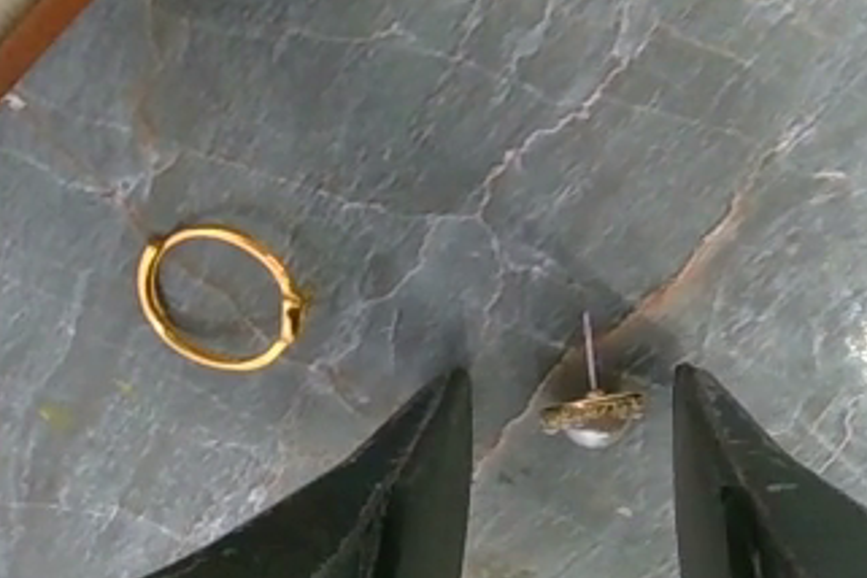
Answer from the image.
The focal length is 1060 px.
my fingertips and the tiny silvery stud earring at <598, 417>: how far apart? Distance is 0.5 cm.
